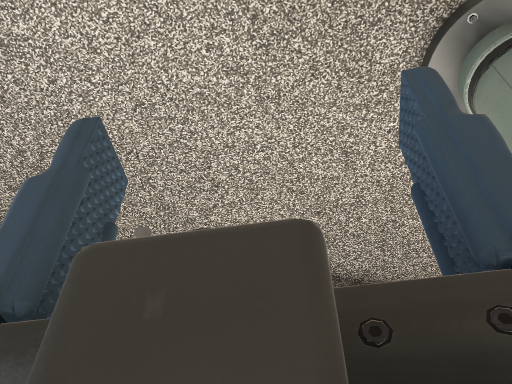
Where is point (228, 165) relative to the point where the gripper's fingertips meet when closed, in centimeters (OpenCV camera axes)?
(-8.9, -6.6, 138.7)

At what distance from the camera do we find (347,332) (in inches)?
2.68

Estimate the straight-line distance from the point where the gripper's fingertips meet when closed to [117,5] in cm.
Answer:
120.4

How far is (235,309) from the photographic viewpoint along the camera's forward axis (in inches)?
1.88

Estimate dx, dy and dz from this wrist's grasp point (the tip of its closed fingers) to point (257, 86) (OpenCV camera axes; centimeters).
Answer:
(0.5, -28.2, 120.2)

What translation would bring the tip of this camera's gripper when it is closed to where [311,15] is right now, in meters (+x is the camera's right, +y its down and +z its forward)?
(0.145, -0.437, 1.070)

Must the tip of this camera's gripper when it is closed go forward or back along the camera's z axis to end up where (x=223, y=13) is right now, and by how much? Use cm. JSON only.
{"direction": "forward", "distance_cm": 106.8}

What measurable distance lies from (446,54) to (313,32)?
355 mm

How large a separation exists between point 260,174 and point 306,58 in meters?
0.425

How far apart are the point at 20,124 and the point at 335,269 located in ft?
4.044

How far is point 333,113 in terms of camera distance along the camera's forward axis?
4.646ft

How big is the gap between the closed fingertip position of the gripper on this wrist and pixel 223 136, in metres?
1.326

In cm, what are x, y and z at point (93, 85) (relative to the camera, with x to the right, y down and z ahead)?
(-46.7, -30.6, 135.9)

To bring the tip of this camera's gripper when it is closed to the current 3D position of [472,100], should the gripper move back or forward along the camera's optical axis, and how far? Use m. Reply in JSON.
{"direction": "forward", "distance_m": 1.074}

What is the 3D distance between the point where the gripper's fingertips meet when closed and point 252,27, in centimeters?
116.7

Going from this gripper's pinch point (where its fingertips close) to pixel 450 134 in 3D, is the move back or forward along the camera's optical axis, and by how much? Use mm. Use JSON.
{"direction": "back", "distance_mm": 42}

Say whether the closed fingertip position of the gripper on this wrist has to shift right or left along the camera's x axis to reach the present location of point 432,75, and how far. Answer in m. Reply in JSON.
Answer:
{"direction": "right", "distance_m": 0.052}

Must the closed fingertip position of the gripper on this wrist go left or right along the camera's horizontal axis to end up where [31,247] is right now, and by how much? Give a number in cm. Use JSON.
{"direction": "left", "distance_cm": 5.1}

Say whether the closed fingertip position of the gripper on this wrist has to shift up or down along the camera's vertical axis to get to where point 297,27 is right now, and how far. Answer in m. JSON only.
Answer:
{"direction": "up", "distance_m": 0.413}

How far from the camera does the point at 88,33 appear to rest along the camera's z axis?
4.136 feet
